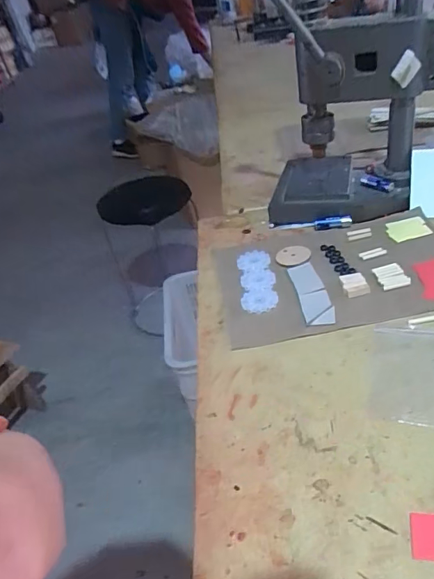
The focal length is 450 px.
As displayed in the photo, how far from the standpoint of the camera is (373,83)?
22.72 inches

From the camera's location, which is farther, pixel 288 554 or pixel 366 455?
pixel 366 455

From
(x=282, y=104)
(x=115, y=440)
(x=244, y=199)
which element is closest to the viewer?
(x=244, y=199)

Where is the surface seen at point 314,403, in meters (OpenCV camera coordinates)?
(0.081, 0.096, 0.364)

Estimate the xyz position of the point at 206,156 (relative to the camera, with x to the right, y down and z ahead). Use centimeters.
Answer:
(-3.0, -56.0, 212.4)

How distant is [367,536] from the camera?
26.1 cm

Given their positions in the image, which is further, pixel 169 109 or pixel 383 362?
pixel 169 109

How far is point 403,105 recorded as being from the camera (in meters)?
0.590

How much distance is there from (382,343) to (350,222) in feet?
0.797

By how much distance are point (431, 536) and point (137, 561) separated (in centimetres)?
95.8

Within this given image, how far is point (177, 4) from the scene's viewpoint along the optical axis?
2.605 meters

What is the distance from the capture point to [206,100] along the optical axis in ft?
6.466

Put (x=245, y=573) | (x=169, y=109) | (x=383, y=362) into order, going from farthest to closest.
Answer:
(x=169, y=109) > (x=383, y=362) > (x=245, y=573)

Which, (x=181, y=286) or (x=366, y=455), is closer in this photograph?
(x=366, y=455)

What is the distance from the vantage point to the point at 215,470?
12.77 inches

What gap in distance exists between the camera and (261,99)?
4.046ft

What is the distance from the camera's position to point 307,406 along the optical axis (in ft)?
1.191

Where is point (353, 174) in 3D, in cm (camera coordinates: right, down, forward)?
(20.4, -16.7, 67.9)

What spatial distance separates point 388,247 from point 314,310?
152 millimetres

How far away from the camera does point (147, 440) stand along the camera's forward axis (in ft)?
4.408

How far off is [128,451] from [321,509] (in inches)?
44.32

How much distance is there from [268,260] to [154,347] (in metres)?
1.277

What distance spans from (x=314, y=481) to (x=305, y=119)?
1.604 ft
